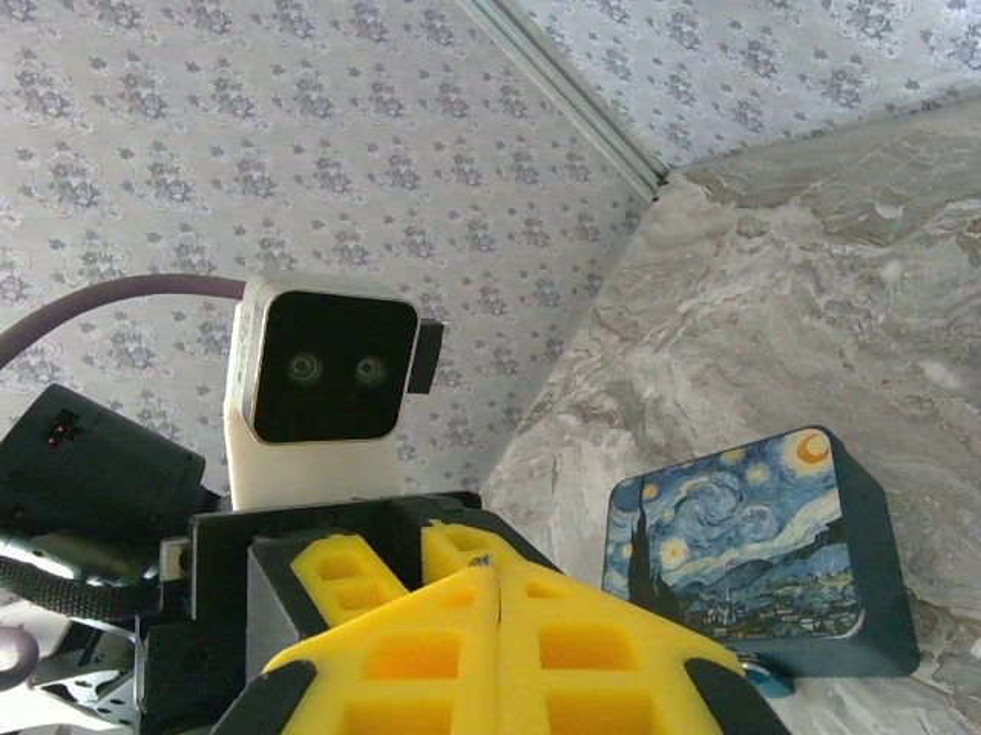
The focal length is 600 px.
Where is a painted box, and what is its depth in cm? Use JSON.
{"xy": [757, 544], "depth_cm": 36.0}
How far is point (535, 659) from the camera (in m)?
0.064
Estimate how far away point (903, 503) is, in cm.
38.1
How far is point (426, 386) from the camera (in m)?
0.183
